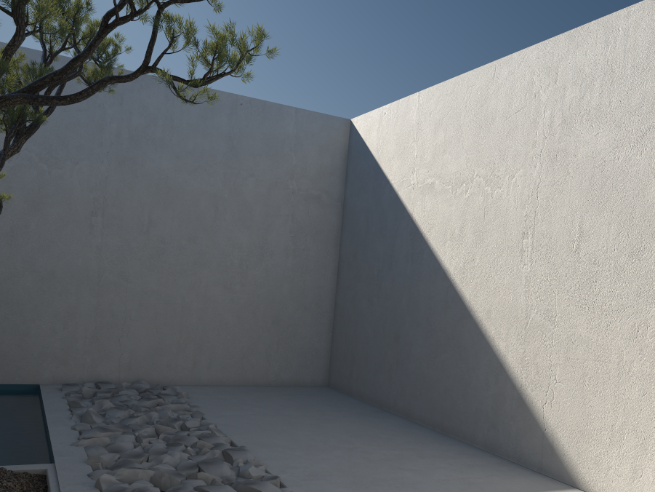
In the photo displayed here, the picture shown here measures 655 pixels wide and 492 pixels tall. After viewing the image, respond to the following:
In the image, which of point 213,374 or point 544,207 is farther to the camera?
point 213,374

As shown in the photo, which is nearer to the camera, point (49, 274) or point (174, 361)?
point (49, 274)

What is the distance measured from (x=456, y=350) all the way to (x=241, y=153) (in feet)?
9.32

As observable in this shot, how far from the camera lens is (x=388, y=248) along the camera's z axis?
577 cm

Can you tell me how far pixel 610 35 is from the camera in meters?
3.79

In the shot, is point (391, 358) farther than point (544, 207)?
Yes

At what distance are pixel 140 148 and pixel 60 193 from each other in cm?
78

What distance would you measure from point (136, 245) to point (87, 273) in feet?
1.56

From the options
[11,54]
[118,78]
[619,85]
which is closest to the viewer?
[11,54]

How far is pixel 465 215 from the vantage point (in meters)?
4.82

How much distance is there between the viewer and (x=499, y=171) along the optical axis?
4.53 metres

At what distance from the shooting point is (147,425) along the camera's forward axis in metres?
4.17

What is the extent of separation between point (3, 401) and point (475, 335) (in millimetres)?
3570

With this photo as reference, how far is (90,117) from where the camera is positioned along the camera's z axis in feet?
18.5

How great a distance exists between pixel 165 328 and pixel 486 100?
3.39 meters

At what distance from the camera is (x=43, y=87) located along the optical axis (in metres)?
2.20

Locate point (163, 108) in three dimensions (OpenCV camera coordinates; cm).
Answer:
(-146, -123, 591)

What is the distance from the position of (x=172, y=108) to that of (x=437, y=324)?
3065 mm

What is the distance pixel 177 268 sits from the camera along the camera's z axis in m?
5.93

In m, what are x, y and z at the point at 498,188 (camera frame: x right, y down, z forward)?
(1.20, -0.40, 4.52)

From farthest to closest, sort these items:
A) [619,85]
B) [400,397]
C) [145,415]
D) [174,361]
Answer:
[174,361] > [400,397] > [145,415] > [619,85]

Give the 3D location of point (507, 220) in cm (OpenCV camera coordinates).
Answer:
(123, -18, 440)

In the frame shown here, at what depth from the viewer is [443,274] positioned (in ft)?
16.4
